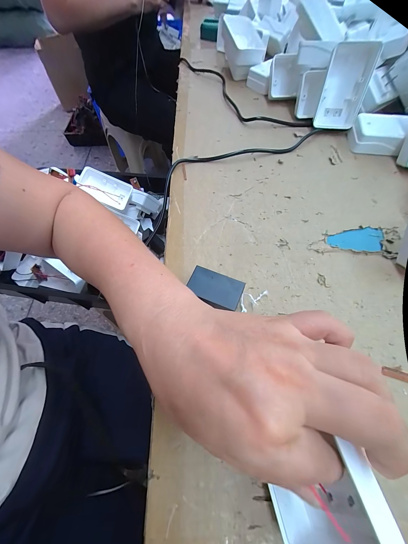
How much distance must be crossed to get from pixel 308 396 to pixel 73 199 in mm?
237

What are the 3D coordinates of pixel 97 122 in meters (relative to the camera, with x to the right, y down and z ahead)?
(-0.755, -1.067, 1.535)

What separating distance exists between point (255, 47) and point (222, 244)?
1.288ft

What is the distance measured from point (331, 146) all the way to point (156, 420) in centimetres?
39.3

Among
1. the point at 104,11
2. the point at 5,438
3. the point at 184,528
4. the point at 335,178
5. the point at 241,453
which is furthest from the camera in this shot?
the point at 104,11

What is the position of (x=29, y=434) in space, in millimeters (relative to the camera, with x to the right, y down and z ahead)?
(-184, 171, 228)

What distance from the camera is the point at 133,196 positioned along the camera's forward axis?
436 mm

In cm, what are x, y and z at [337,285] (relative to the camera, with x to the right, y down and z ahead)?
(12.9, 1.3, 20.9)

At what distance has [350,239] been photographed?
0.234 m

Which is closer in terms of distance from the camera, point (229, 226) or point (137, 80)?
point (229, 226)

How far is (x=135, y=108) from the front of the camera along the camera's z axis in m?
0.774

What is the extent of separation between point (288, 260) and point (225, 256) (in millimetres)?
64

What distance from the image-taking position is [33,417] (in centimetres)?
23.4

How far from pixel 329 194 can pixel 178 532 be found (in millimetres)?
332

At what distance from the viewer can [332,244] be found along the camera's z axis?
0.760ft

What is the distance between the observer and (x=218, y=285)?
0.194 m

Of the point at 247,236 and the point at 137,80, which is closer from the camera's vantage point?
the point at 247,236

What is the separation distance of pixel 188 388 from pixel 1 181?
0.202 metres

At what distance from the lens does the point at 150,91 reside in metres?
0.741

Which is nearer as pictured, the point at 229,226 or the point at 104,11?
the point at 229,226

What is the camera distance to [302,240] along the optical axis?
0.233 m

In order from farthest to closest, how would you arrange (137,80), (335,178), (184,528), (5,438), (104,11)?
(137,80)
(104,11)
(335,178)
(5,438)
(184,528)

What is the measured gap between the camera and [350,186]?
0.272m
